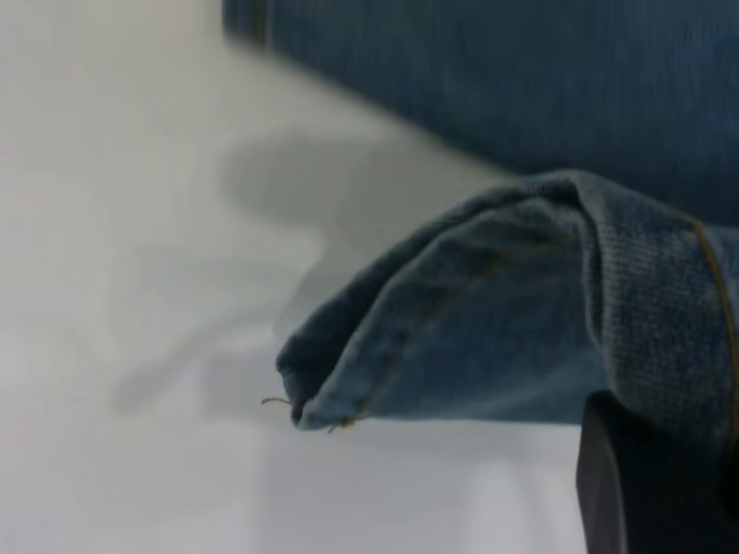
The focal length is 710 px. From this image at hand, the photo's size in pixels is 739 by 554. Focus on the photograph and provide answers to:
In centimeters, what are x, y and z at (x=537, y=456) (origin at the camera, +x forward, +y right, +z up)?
(22.1, 5.0, -5.4)

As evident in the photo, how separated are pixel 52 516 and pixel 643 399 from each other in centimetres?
19.0

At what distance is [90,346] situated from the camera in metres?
0.220

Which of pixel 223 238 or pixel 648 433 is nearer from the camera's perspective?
pixel 648 433

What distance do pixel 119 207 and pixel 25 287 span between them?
0.125 feet

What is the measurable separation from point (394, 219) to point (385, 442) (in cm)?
7.0

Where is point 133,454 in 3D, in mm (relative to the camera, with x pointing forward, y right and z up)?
(220, -76, -53)

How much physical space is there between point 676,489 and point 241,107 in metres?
0.176

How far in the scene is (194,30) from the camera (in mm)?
227

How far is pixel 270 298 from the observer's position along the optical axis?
220 millimetres

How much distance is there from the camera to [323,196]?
22.4 centimetres

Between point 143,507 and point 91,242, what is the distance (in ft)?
0.274

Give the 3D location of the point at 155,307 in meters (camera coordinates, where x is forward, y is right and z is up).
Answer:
(0.220, -0.069, -0.007)

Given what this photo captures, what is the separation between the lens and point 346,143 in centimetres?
22.5

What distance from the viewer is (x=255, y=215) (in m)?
0.224

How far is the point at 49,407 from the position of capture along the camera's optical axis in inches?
8.68

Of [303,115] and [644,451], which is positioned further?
[303,115]

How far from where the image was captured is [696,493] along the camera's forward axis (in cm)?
9.5

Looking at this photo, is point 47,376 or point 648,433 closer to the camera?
point 648,433

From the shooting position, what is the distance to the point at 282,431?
0.222 metres

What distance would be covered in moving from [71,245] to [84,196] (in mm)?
16
